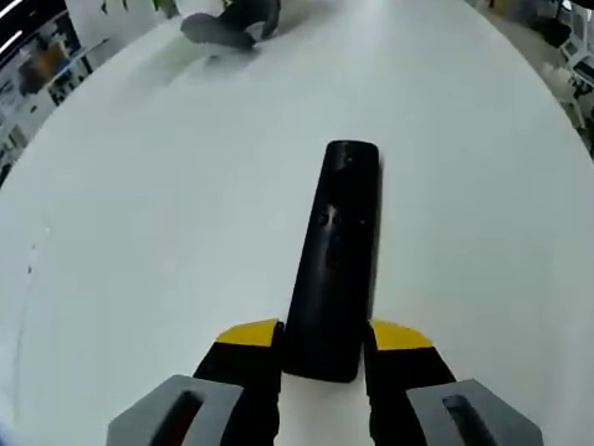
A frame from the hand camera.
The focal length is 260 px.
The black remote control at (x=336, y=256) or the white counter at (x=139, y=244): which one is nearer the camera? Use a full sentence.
Between the black remote control at (x=336, y=256) and the white counter at (x=139, y=244), the one more in the foreground is the black remote control.

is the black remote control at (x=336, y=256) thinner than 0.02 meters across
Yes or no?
no

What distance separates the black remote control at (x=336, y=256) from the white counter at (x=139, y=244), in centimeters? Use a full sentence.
The distance separating the black remote control at (x=336, y=256) and the white counter at (x=139, y=244) is roughly 14.6 centimeters.

